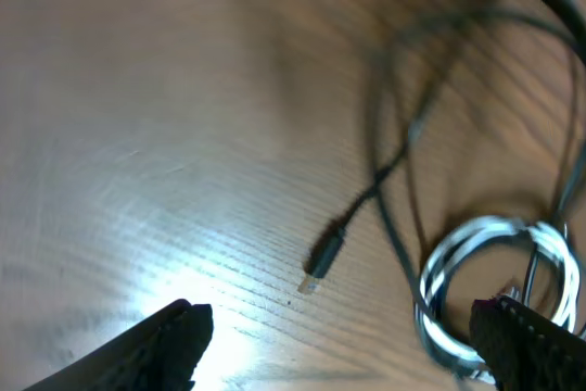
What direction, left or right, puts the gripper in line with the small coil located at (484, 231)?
Right
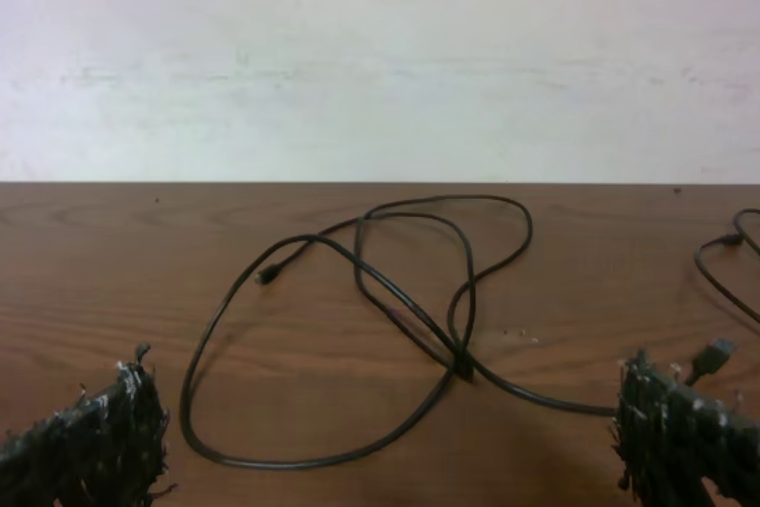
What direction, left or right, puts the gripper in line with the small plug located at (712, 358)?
Right
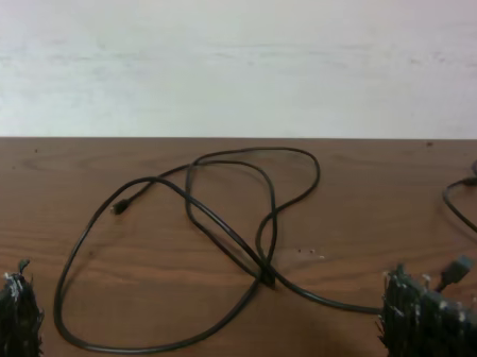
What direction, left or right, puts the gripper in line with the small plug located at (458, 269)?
Right
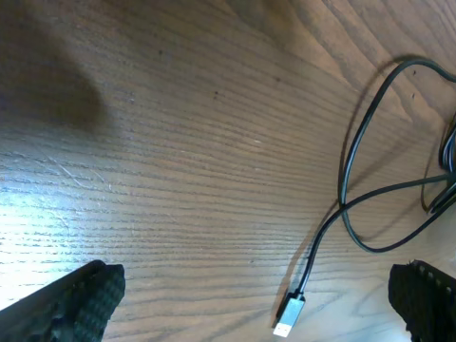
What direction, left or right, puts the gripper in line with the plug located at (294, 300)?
Right
